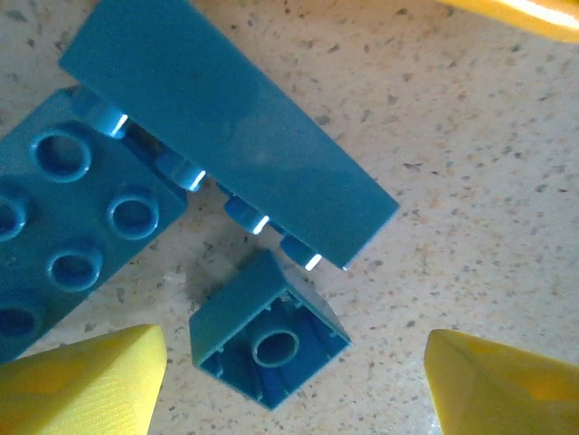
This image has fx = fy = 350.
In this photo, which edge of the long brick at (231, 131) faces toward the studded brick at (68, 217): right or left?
Left.
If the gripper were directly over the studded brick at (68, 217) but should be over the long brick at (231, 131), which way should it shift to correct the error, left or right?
Right.
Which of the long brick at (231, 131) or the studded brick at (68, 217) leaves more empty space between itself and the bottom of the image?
The long brick.
